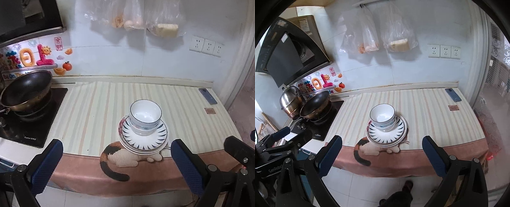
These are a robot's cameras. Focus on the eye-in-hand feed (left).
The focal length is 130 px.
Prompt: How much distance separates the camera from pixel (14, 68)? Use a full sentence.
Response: From the viewpoint of this photo, pixel (14, 68) is 654 millimeters away.

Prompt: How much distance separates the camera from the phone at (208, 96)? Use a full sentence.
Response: From the viewpoint of this photo, the phone at (208, 96) is 753 millimeters away.

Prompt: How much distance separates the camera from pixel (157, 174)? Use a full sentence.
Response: From the viewpoint of this photo, pixel (157, 174) is 413 millimeters away.

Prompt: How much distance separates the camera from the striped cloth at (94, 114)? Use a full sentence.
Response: From the viewpoint of this photo, the striped cloth at (94, 114) is 599 millimeters away.

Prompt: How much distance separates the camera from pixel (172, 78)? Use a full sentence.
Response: From the viewpoint of this photo, pixel (172, 78) is 794 millimeters away.

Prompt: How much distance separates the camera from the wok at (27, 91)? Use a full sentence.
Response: From the viewpoint of this photo, the wok at (27, 91) is 573 millimeters away.

